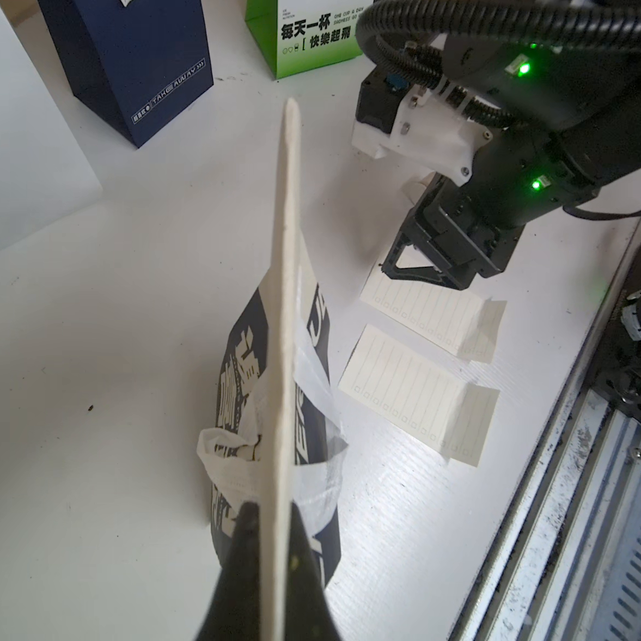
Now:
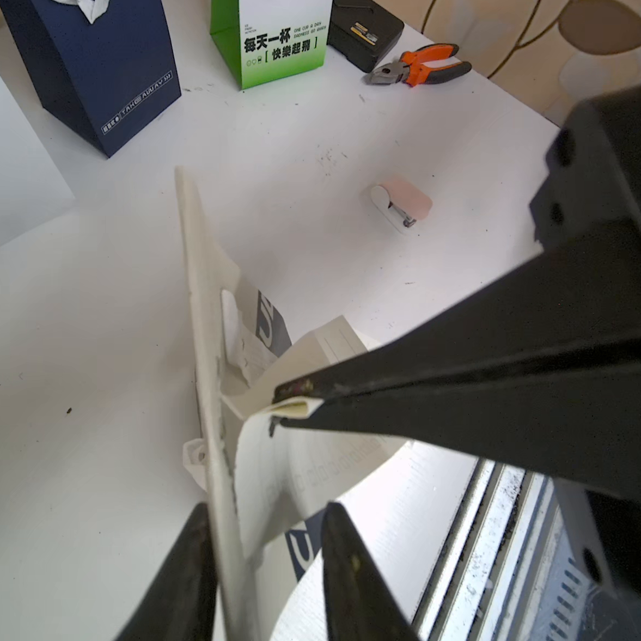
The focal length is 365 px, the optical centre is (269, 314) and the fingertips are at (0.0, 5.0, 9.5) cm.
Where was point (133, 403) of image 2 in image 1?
[153, 403]
